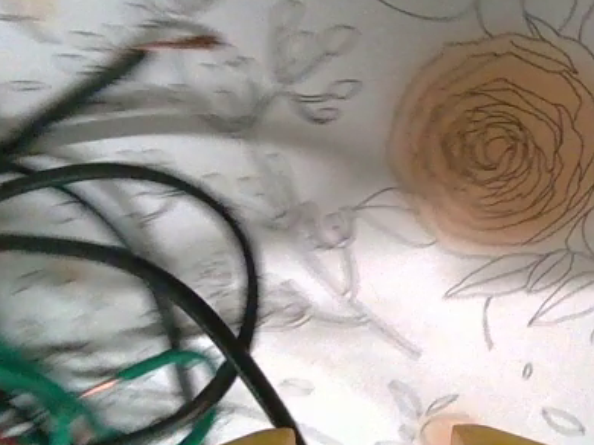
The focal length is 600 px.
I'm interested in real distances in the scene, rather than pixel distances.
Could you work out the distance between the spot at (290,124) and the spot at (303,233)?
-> 0.9 inches
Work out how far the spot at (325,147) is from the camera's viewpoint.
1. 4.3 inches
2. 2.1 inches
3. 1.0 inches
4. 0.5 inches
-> 1. 4.3 inches
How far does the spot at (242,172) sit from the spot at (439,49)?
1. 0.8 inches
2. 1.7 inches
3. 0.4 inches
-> 2. 1.7 inches
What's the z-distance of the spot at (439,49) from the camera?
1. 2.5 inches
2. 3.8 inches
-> 2. 3.8 inches
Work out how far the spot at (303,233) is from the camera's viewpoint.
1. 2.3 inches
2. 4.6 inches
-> 2. 4.6 inches
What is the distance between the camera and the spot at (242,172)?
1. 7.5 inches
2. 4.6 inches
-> 2. 4.6 inches
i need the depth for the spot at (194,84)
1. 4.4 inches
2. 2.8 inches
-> 1. 4.4 inches
